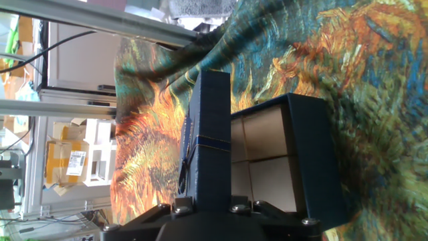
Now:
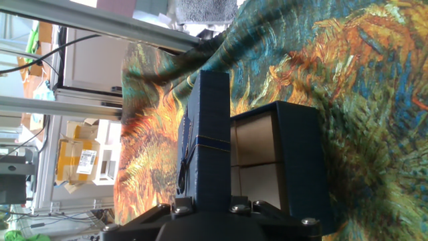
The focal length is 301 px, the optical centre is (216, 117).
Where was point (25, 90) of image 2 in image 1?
[7, 92]
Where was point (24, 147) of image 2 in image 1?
[9, 151]
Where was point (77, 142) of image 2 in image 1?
[66, 143]
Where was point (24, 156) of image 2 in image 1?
[9, 160]
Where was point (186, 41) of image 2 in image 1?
[184, 36]
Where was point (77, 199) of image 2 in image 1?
[68, 201]
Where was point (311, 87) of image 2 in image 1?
[319, 78]
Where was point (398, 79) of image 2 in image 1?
[409, 67]
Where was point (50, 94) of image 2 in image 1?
[34, 95]
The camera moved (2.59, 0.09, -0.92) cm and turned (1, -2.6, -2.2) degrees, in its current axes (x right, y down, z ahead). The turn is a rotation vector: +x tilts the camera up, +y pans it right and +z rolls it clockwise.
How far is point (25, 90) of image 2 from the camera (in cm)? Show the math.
Same point in image 1: (7, 92)
Lens distortion: small
With the camera's turn undone = (7, 92) rotated by (-1, 2.6, 2.2) degrees = (28, 90)
Disparity in x = 28 - 25 = 3 px, too small to triangulate
Estimated depth ≈ 247.6 cm
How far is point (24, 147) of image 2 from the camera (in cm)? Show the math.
Same point in image 1: (9, 151)
Lens distortion: small
With the camera's turn undone = (9, 151) rotated by (-1, 2.6, 2.2) degrees = (27, 148)
Disparity in x = 27 - 24 = 3 px, too small to triangulate
Estimated depth ≈ 200.4 cm
